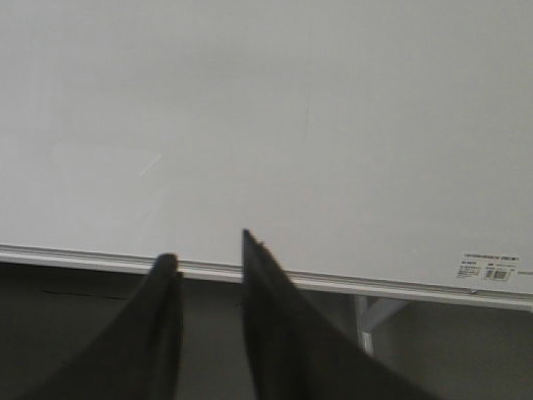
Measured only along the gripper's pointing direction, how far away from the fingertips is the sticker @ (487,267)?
About 0.255m, forward only.
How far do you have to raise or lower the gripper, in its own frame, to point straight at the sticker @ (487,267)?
For the arm to point straight at the sticker @ (487,267), its up/down shift in the gripper's frame is 0.165m down.
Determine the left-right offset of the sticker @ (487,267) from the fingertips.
0.232m to the right to line up with the sticker @ (487,267).
